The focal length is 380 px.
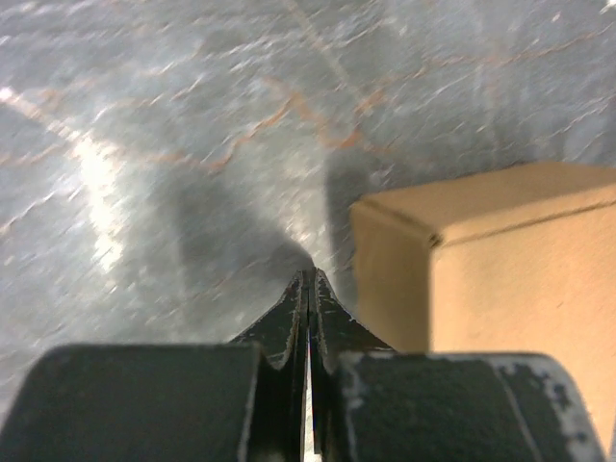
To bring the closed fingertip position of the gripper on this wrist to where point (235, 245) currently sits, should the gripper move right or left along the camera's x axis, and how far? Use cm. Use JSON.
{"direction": "left", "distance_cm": 2.7}

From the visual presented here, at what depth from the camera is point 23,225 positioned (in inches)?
4.60

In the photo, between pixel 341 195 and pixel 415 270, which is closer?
pixel 415 270

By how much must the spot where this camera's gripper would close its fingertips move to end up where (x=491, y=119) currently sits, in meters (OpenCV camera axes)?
(0.077, -0.067, 0.009)

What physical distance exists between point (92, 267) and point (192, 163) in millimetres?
49

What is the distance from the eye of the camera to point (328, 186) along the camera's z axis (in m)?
0.144

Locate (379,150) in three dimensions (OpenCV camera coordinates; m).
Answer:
(0.026, -0.032, 0.147)

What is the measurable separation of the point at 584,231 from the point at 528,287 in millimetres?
26

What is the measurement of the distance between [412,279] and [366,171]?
0.168 ft

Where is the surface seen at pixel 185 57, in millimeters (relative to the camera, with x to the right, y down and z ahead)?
(-40, -55, 117)

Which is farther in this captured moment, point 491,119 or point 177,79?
point 491,119

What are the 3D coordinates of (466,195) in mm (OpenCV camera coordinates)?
(53, -12, 131)

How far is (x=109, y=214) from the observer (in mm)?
124

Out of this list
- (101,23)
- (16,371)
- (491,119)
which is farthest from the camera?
(491,119)

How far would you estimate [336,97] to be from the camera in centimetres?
13.6

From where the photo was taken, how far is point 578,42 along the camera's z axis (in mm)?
161

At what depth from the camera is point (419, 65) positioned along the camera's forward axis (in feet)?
0.466

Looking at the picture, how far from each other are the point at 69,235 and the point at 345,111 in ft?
0.338

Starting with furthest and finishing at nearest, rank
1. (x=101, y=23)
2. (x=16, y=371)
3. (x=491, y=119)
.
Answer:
(x=491, y=119)
(x=16, y=371)
(x=101, y=23)

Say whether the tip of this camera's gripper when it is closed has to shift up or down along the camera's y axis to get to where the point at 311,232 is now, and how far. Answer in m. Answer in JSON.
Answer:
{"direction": "up", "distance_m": 0.019}

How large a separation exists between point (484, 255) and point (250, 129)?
8.5 cm

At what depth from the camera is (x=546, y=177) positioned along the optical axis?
0.142m

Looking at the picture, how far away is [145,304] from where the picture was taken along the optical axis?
136 millimetres

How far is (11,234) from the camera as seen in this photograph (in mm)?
117

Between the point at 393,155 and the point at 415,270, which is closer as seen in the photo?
the point at 415,270

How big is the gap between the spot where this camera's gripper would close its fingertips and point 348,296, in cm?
2.3

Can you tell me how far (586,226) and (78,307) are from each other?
171mm
